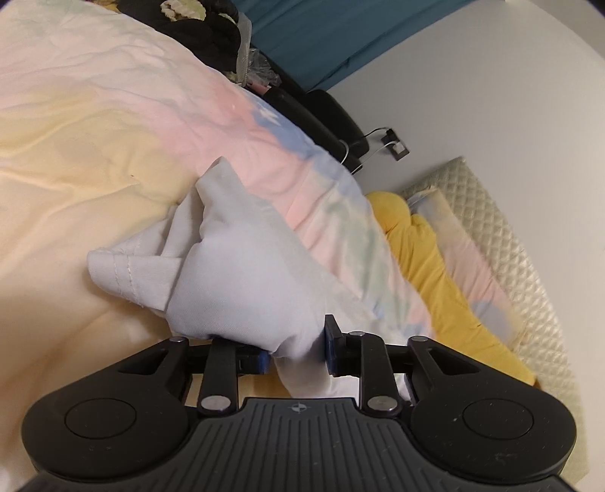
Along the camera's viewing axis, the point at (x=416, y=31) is 130 cm out.
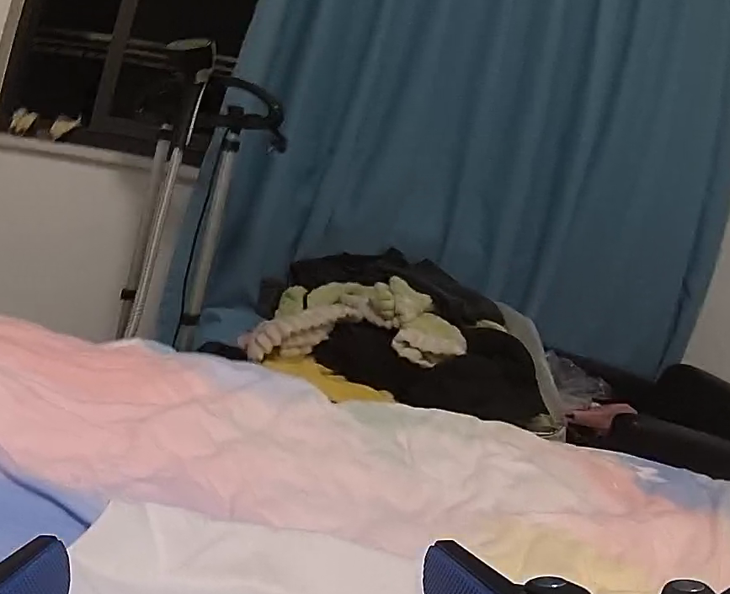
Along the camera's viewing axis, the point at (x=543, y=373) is 149 cm out.
